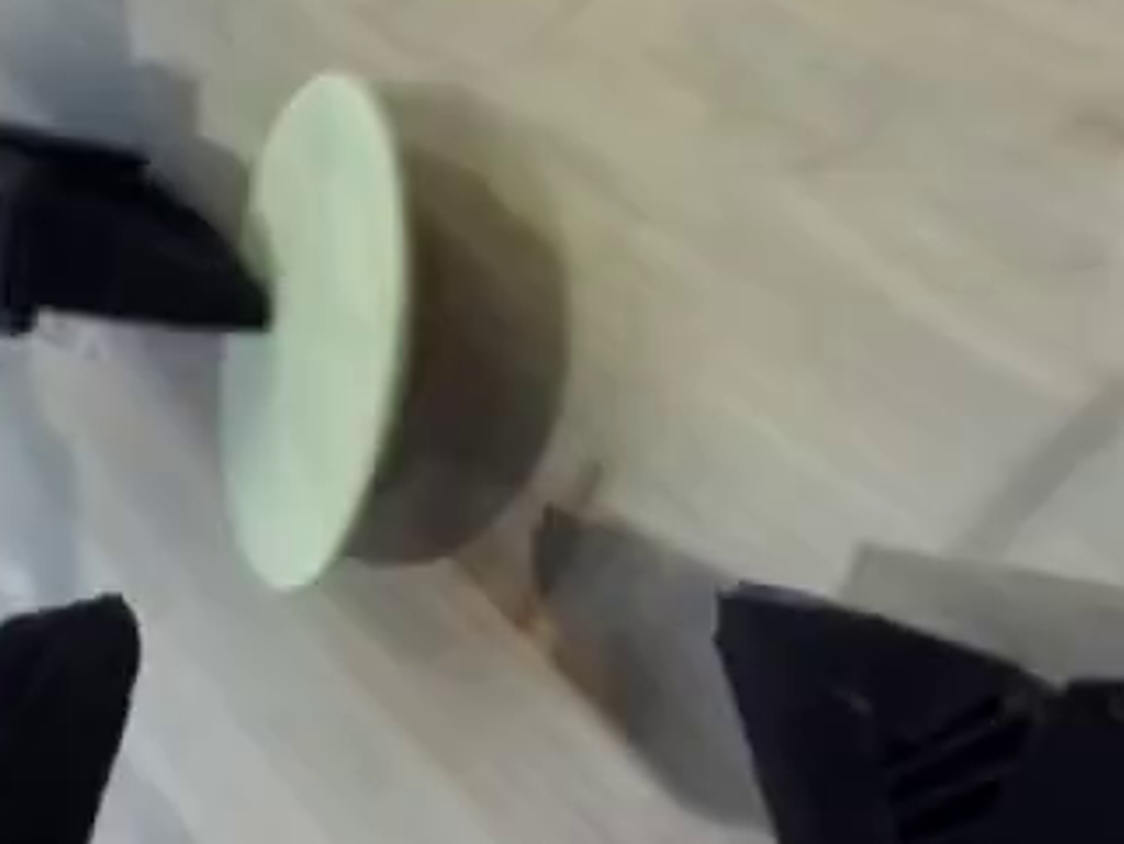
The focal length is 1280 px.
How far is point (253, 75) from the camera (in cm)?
32.6
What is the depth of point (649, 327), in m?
0.256
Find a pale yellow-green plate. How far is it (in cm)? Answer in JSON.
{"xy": [313, 372], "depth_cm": 28.4}
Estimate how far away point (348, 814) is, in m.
0.333
